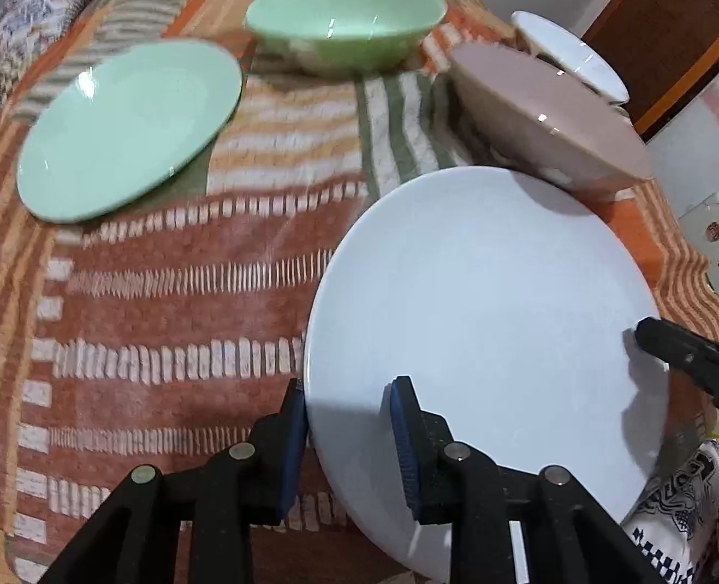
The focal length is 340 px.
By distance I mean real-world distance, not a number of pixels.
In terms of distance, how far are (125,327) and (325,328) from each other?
10.0 cm

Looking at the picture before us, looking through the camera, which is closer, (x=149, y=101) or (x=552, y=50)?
(x=149, y=101)

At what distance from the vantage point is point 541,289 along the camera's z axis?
0.482 ft

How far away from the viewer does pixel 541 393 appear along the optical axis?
131 mm

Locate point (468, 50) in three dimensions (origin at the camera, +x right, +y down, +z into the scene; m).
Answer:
(0.074, -0.164, 0.176)

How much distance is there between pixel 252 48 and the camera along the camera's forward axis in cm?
21.1

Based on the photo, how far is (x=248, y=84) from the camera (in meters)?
0.193

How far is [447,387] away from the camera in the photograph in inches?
4.97

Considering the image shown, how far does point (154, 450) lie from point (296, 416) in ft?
0.265

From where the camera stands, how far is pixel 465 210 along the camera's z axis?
0.484 feet

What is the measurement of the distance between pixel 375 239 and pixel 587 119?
0.702ft

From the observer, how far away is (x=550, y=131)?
125 millimetres

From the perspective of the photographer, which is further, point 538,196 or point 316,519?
point 538,196

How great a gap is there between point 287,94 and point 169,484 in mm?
217

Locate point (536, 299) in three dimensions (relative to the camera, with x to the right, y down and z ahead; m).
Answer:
(0.085, 0.003, 0.145)

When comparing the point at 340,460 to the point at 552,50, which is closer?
the point at 340,460

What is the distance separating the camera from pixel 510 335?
0.139m

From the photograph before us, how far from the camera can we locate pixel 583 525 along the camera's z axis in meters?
0.047

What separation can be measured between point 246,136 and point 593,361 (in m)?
0.225

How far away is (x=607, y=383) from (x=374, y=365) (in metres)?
0.124

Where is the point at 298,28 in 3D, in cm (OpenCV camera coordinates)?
(-4.7, -21.1, 20.4)

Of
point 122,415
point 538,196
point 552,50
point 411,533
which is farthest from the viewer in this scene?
point 552,50

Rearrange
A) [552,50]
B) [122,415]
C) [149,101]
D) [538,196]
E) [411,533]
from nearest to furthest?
[411,533] < [122,415] < [538,196] < [149,101] < [552,50]
